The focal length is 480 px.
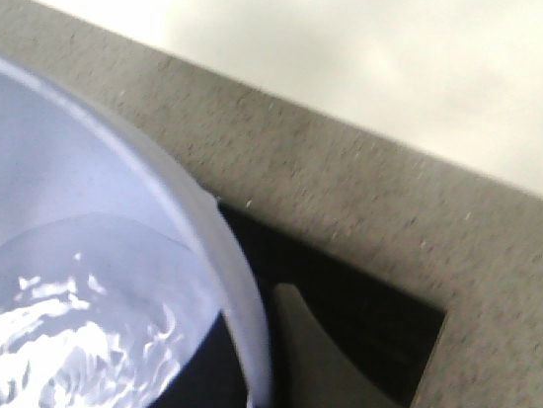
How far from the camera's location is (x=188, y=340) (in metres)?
0.14

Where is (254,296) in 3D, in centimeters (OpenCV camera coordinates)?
(-0.4, 2.0, 10.6)

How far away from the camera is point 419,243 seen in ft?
1.16

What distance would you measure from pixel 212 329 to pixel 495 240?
1.007 feet

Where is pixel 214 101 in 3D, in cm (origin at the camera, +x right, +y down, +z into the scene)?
(-5.0, -9.0, 41.9)

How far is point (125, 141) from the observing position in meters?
0.13

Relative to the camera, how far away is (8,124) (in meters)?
0.14

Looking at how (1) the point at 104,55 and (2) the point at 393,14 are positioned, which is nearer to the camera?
(2) the point at 393,14

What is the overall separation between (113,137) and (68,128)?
1.7cm

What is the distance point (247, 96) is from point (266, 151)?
0.06m

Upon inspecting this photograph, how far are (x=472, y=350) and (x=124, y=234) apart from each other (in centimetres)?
26.1

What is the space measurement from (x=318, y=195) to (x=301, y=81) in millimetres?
92

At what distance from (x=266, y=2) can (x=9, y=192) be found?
23.2 centimetres

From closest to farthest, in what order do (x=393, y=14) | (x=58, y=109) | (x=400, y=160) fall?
(x=58, y=109) → (x=393, y=14) → (x=400, y=160)

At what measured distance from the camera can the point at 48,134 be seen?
0.14 m

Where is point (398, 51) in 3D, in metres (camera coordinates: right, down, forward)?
(0.080, -0.096, 0.306)

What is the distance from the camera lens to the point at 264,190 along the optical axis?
1.250 ft

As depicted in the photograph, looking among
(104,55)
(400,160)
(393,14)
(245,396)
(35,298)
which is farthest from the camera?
(104,55)

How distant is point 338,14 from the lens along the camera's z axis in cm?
30.3

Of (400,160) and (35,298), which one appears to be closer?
(35,298)

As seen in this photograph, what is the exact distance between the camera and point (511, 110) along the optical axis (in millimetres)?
303

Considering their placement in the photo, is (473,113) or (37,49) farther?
(37,49)

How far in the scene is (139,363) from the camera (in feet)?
0.47
